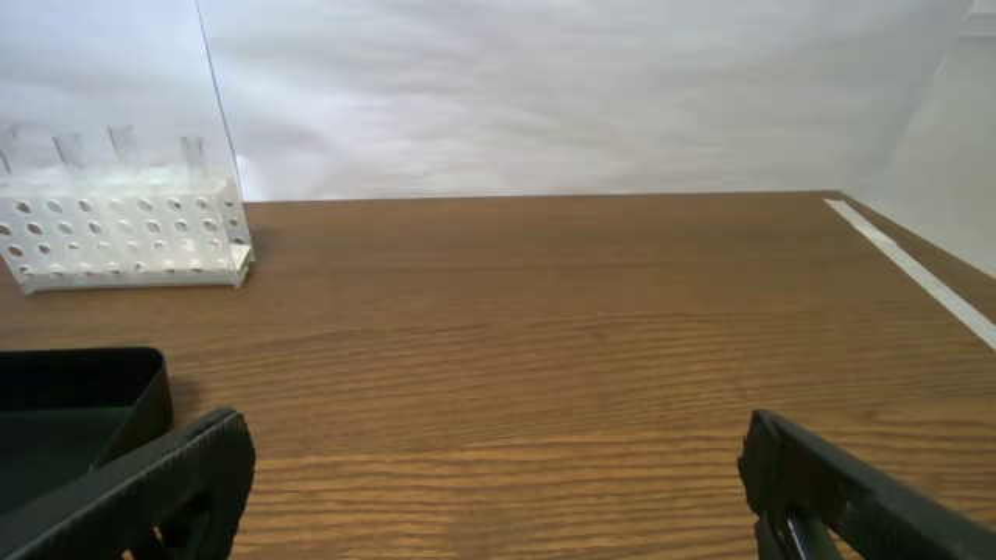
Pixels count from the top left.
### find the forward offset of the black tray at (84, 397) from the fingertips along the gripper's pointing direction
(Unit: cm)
14.0

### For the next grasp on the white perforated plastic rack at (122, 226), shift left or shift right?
left

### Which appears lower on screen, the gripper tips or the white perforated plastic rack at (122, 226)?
the gripper tips

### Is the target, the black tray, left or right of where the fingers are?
left

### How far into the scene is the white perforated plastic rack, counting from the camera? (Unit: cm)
41.1

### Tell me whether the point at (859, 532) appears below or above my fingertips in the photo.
below

